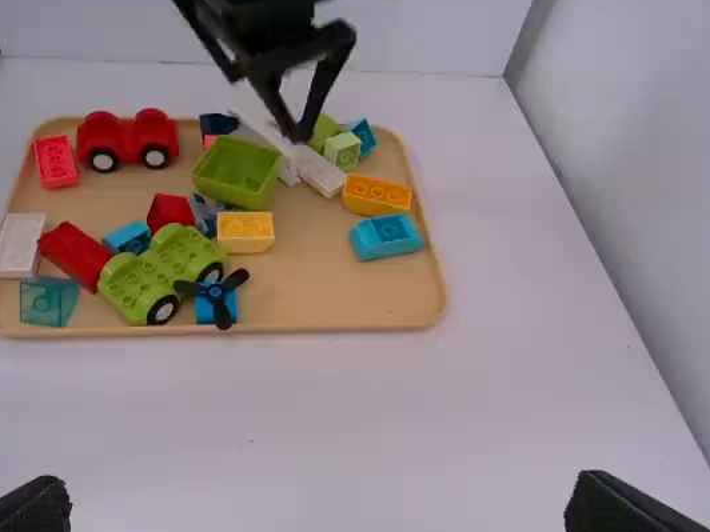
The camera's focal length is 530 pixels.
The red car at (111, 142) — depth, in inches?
Around 19.3 inches.
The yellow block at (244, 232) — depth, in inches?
Around 17.8 inches.
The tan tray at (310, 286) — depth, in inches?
Around 17.9 inches.
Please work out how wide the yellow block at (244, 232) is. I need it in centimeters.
Something like 4.8 centimeters.
